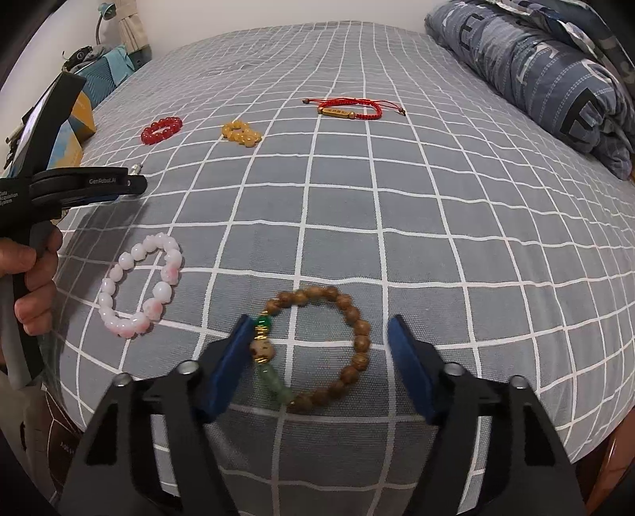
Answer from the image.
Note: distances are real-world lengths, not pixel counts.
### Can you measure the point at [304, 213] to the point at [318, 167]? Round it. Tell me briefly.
Roughly 0.05 m.

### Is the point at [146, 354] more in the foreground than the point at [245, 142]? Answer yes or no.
Yes.

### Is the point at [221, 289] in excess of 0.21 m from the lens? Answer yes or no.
No.

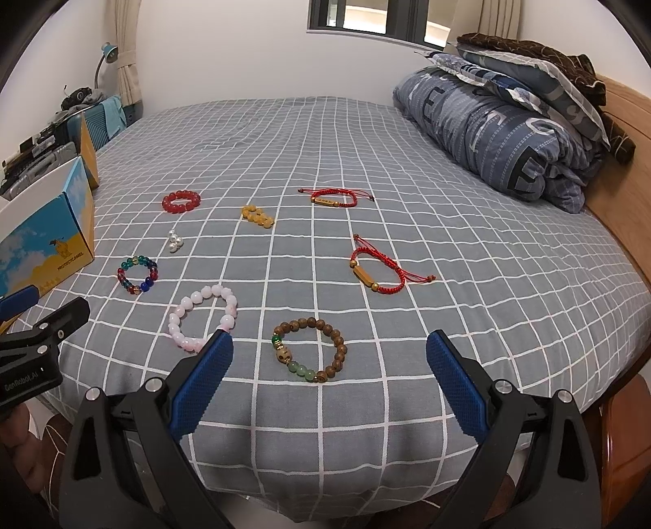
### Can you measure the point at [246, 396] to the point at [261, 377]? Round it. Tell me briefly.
Roughly 0.02 m.

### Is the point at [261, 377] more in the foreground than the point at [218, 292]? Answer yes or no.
Yes.

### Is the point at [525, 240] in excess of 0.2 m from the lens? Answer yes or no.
Yes.

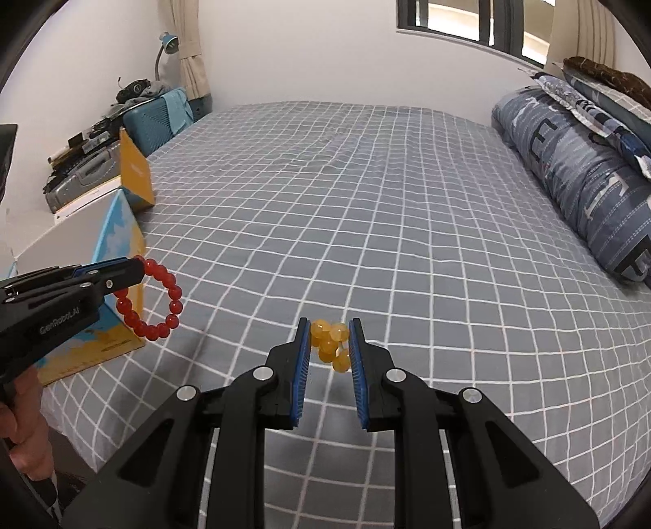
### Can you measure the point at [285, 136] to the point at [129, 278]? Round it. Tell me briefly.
Roughly 0.79 m.

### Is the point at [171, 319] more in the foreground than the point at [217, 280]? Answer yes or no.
Yes.

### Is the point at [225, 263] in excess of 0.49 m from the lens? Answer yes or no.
No.

